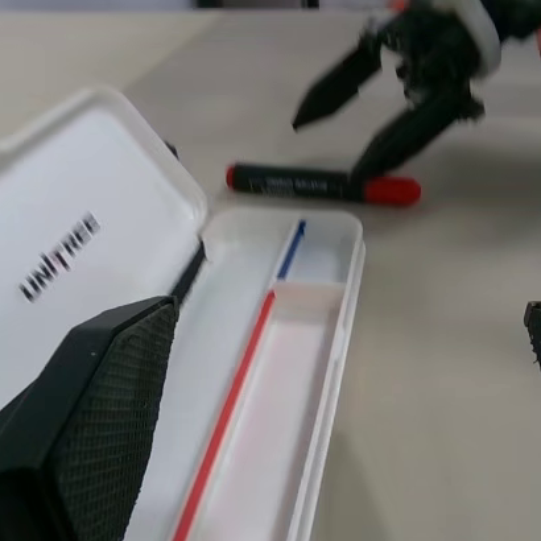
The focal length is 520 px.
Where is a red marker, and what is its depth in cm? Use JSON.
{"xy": [244, 177], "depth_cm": 32.9}
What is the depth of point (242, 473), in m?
0.19
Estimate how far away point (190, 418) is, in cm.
20.4
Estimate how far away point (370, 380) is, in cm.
21.8
